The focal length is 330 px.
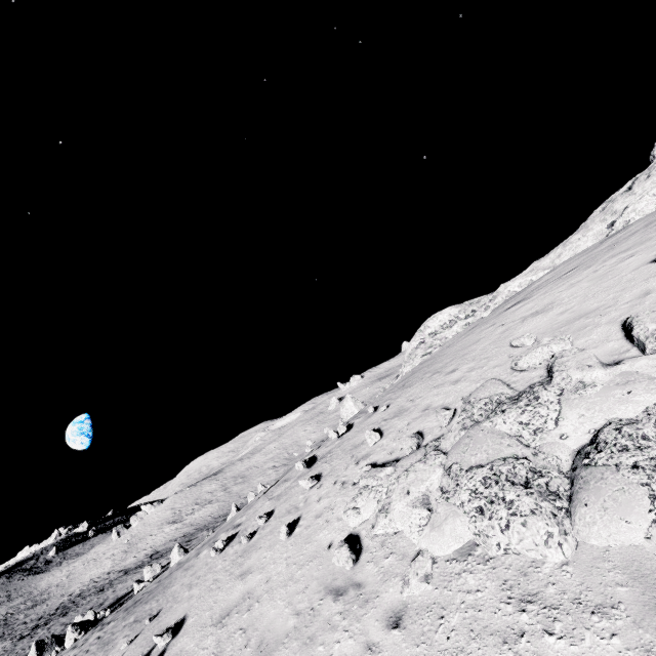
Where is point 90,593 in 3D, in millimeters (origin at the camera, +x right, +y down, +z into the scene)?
(-31085, 34845, 42969)

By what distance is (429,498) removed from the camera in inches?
226

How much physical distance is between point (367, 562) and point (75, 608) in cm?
5390

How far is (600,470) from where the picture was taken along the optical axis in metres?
4.24

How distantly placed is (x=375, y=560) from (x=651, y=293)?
8.17 metres

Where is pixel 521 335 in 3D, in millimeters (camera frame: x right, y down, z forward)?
(5923, 236, 10055)

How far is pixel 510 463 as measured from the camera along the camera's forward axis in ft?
16.9

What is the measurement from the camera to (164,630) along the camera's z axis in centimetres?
830

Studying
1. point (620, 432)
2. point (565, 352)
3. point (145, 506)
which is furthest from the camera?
point (145, 506)

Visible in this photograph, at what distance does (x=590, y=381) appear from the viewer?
5.50 m

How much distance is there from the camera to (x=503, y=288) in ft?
60.8

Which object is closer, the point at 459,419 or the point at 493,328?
the point at 459,419

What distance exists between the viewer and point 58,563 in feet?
256

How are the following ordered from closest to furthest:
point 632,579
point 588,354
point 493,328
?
point 632,579 < point 588,354 < point 493,328

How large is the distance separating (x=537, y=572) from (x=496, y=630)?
2.66 ft

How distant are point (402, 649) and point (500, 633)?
125 centimetres

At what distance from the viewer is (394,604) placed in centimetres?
465

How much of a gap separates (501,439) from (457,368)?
18.1 feet

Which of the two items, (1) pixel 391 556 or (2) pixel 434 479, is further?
(2) pixel 434 479

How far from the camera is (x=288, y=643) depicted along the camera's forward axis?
17.3ft

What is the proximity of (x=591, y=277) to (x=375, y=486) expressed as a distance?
9.55 meters

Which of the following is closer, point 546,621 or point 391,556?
point 546,621

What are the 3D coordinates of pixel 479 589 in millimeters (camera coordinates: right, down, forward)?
(1898, 3287, 4117)
